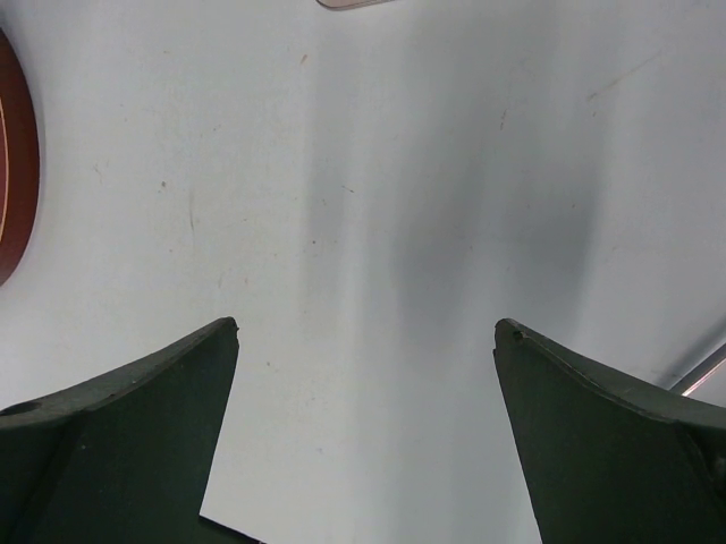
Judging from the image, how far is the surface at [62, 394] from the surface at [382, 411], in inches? Close to 7.7 in.
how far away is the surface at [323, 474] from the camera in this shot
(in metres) About 0.282 m.
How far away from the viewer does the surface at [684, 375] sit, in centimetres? Around 19.7 cm.
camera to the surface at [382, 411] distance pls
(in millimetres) Roughly 260 mm.
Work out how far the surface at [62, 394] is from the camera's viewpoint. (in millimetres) About 84 mm from the camera.
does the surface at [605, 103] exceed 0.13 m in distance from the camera Yes.
